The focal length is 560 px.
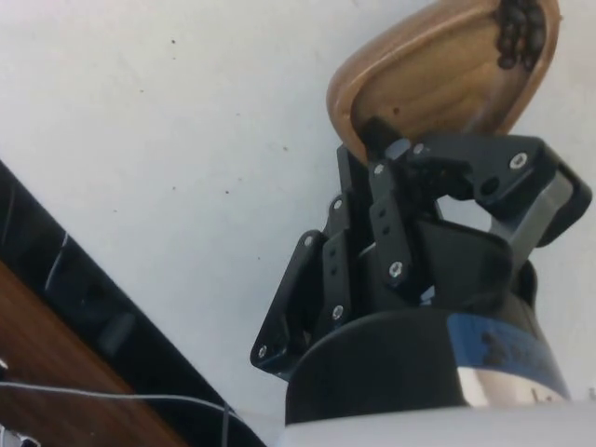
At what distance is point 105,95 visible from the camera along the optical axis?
1.292ft

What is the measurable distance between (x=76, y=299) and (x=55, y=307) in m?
0.051

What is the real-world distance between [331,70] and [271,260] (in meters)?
0.177

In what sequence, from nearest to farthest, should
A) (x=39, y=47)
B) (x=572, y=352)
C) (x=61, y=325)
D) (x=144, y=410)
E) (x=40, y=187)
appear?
(x=39, y=47), (x=572, y=352), (x=40, y=187), (x=61, y=325), (x=144, y=410)

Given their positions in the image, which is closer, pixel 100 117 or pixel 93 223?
pixel 100 117

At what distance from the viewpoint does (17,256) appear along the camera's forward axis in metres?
0.661

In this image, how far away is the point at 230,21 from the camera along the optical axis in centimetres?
33.0

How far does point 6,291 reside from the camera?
69.0cm

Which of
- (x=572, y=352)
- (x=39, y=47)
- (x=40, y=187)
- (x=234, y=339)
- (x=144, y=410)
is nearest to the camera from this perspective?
(x=39, y=47)

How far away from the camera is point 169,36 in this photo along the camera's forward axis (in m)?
0.349

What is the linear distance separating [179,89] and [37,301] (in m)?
0.438

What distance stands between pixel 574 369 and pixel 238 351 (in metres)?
0.298

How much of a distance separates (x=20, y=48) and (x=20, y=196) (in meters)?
0.196

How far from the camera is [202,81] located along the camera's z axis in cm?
36.3

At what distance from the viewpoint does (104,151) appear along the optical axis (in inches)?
16.94

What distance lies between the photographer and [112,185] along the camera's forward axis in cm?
45.3

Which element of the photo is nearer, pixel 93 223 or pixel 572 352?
pixel 572 352

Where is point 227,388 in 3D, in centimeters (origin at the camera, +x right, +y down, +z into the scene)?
(-7.9, 16.9, 61.8)

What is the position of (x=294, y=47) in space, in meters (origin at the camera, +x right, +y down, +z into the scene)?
(-0.003, -0.107, 0.329)

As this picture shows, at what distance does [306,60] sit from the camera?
332 mm

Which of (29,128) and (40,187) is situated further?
(40,187)

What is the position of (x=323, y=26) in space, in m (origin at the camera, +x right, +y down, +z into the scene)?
(0.013, -0.114, 0.315)

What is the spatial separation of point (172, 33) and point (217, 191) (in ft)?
0.392
